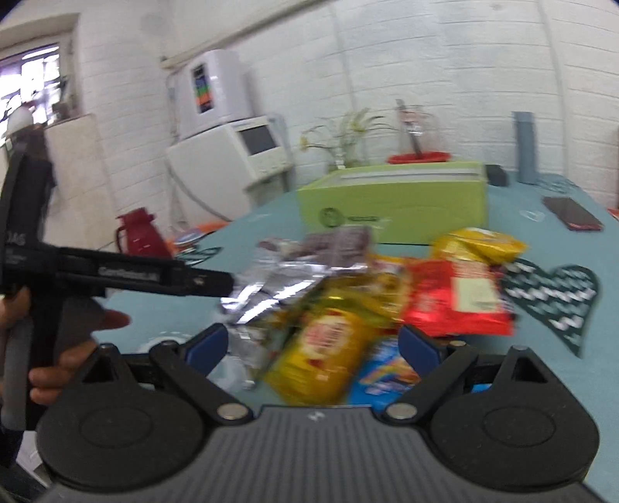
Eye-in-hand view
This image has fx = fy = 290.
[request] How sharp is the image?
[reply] The image is somewhat blurry, so the writing on the packets is hard to read.
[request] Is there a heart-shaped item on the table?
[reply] Yes, there is.
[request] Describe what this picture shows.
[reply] A gripper faces a blue-green table holding a pile of colourful snack packets, a green box and a heart-shaped item, while a hand holds a black device on the left and white machines stand near a white brick wall.
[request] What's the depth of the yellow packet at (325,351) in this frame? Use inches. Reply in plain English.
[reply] Roughly 7.7 inches.
